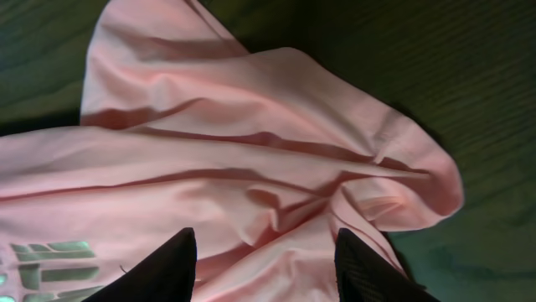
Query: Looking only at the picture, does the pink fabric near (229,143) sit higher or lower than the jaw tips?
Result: The pink fabric near (229,143) is higher in the picture.
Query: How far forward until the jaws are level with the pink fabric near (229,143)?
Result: Approx. 9.7 cm.
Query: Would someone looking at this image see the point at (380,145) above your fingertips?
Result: Yes.
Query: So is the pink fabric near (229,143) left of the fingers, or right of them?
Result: Left, judging by the image.
